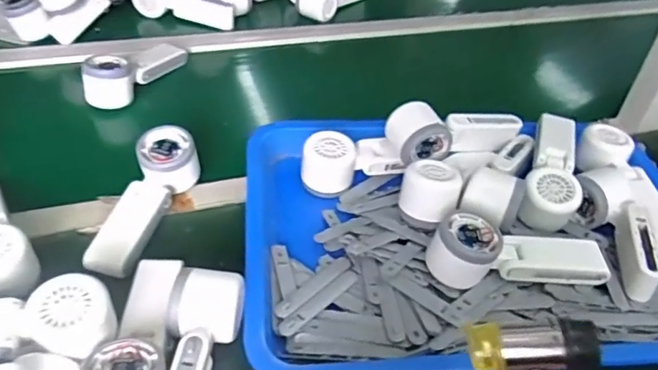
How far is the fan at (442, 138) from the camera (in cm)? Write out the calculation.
Opposite edges: (387, 139), (518, 117)
Physical size ≈ 14.7 cm
Apparent size = √((518 − 387)² + (139 − 117)²) = 133 px
Focal length ≈ 550 px
Distance = focal length × physical size / apparent size = 550 × 14.7 / 133 = 60.8 cm
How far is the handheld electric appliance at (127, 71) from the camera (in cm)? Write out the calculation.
Opposite edges: (81, 79), (187, 61)
Physical size ≈ 14.5 cm
Apparent size = √((187 − 81)² + (79 − 61)²) = 108 px
Distance = focal length × physical size / apparent size = 550 × 14.5 / 108 = 73.8 cm
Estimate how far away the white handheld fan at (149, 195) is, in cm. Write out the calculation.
Opposite edges: (182, 127), (111, 276)
Physical size ≈ 16.7 cm
Apparent size = √((182 − 111)² + (276 − 127)²) = 165 px
Distance = focal length × physical size / apparent size = 550 × 16.7 / 165 = 55.7 cm
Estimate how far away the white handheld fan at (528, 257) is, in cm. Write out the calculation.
Opposite edges: (430, 240), (609, 280)
Physical size ≈ 17.1 cm
Apparent size = √((609 − 430)² + (280 − 240)²) = 183 px
Distance = focal length × physical size / apparent size = 550 × 17.1 / 183 = 51.4 cm
